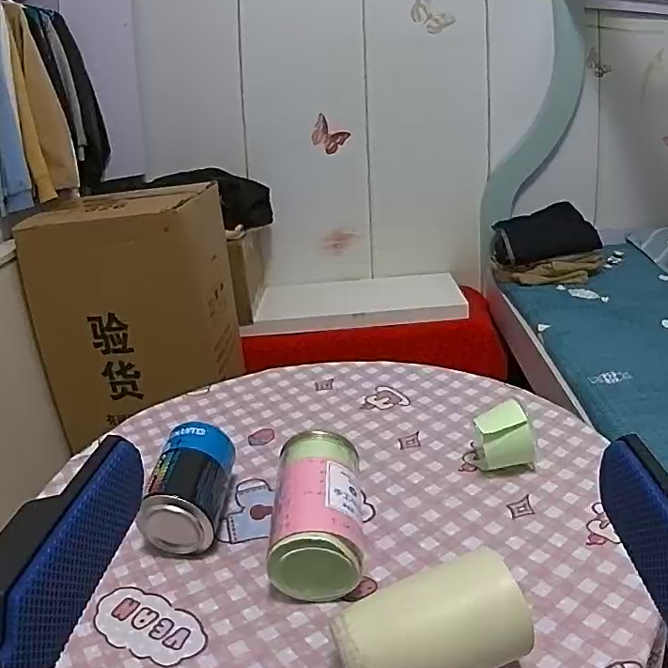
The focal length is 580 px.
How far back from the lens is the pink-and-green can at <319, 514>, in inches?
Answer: 14.7 in
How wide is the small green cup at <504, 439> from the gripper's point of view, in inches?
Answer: 2.0 in
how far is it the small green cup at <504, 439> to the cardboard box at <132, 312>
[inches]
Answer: 38.8 in
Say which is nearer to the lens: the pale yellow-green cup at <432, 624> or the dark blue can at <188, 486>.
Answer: The pale yellow-green cup
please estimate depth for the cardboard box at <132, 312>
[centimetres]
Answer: 121.7 cm
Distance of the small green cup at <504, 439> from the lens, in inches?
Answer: 18.9 in
